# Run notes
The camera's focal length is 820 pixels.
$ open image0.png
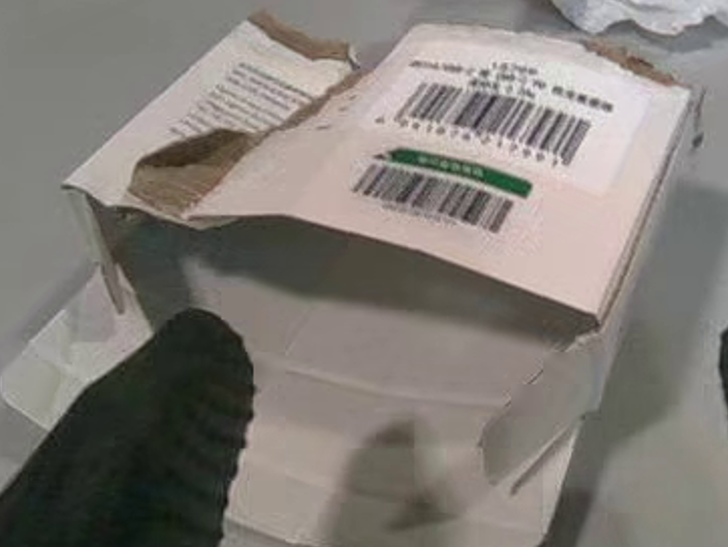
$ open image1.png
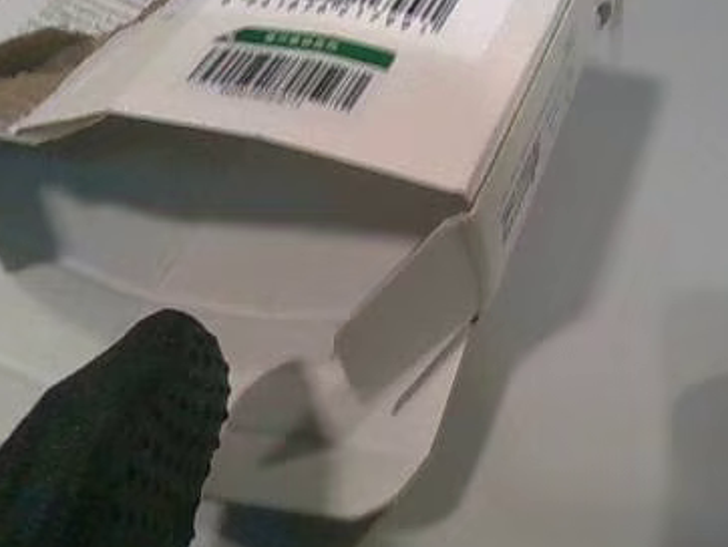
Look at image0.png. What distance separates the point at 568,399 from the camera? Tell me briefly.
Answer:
Roughly 12.2 cm from the viewpoint.
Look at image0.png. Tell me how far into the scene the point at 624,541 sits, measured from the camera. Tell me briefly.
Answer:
I'd say 11.3 cm.
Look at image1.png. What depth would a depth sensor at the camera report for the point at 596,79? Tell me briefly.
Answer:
I'd say 15.1 cm.
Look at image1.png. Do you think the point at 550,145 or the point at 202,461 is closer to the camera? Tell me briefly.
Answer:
The point at 202,461 is in front.
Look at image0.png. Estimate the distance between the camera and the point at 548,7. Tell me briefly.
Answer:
The point at 548,7 sits about 24.6 cm away.
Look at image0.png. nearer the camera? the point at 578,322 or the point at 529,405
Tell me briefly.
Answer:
the point at 529,405
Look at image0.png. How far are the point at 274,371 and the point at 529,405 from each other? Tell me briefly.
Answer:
It comes to 5.0 cm.
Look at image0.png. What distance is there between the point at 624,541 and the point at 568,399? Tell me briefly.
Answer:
Straight line: 2.2 cm.
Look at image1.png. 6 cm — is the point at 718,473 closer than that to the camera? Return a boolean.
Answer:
False
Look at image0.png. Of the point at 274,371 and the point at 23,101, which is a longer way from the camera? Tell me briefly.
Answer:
It would be the point at 23,101.
